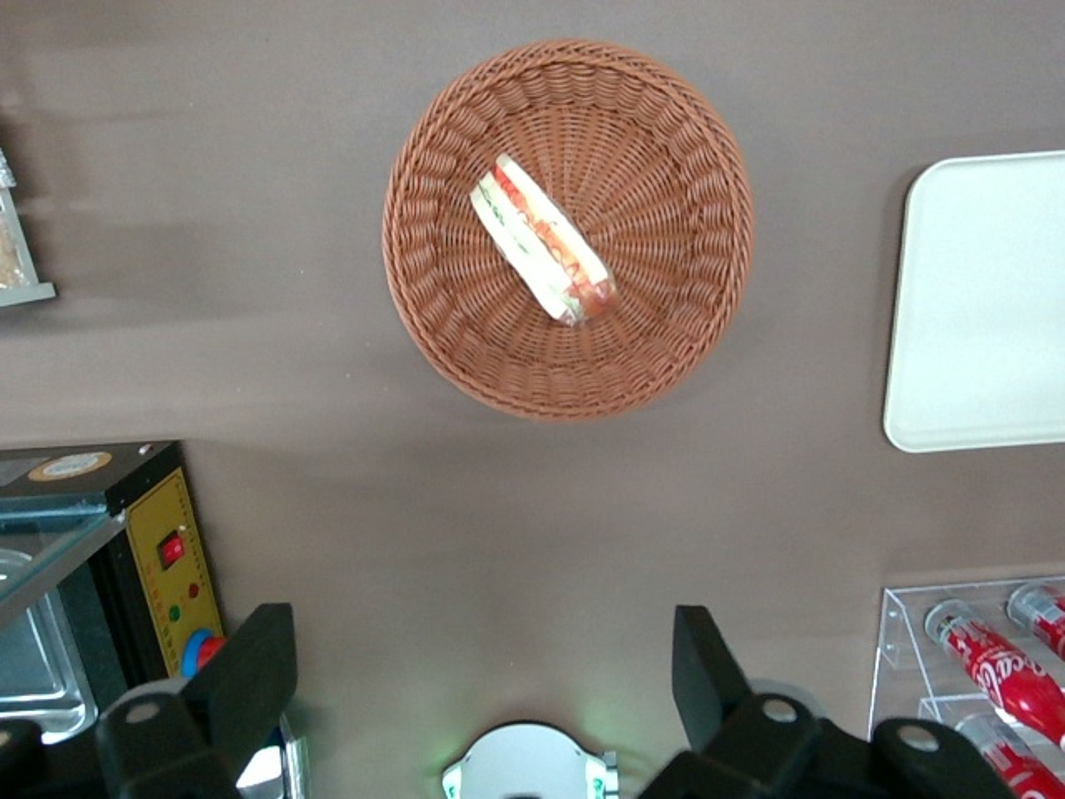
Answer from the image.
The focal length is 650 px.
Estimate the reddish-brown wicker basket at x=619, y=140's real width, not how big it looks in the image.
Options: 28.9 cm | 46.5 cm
28.9 cm
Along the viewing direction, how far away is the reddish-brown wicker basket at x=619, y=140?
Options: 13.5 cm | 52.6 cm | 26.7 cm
52.6 cm
